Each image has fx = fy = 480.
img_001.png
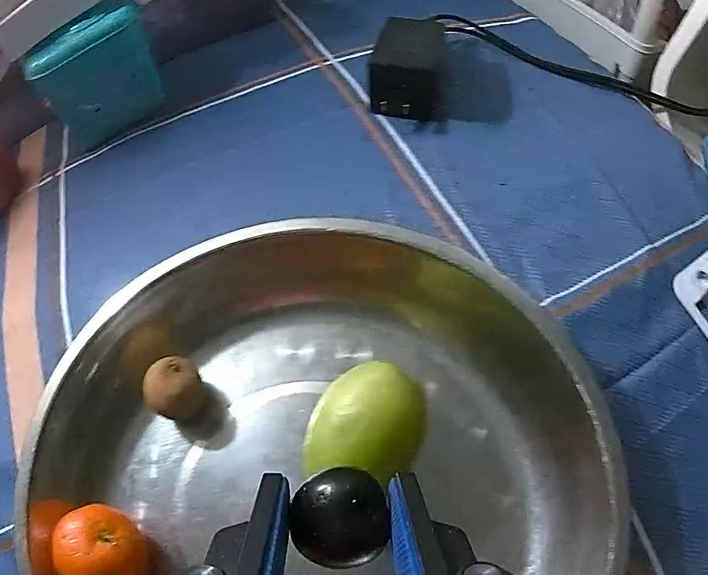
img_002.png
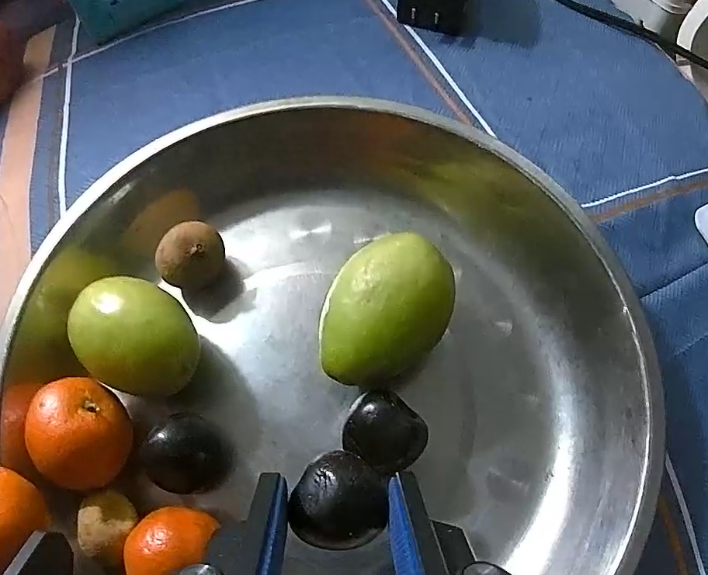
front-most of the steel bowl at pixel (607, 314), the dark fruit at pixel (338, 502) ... the dark fruit
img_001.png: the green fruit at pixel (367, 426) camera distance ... 5.9 in
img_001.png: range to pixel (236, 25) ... 13.6 in
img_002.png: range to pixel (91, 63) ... 9.8 in
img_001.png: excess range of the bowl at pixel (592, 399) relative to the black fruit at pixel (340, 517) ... 1.9 in
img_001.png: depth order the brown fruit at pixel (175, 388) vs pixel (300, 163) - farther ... pixel (300, 163)
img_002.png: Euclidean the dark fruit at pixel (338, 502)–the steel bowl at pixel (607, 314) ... 4.4 in
